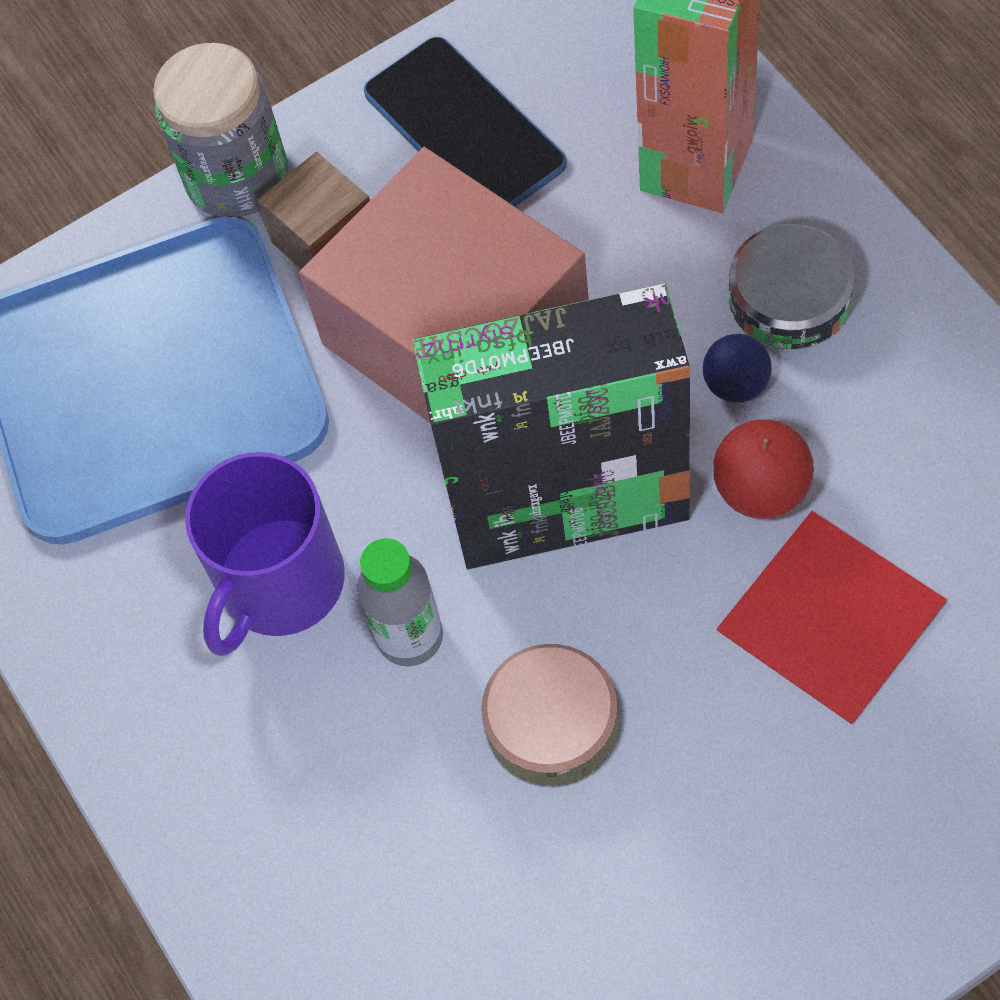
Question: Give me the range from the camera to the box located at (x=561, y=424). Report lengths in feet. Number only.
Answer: 3.8

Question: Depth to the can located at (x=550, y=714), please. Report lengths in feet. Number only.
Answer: 4.1

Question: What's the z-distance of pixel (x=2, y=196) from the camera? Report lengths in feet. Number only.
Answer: 8.6

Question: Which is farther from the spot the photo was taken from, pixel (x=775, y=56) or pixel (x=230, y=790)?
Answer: pixel (x=775, y=56)

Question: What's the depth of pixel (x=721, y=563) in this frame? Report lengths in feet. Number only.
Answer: 4.3

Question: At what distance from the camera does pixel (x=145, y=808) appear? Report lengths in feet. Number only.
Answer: 4.2

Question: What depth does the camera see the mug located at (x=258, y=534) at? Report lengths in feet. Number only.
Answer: 4.4

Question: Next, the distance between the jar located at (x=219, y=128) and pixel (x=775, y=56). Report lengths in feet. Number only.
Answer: 4.6

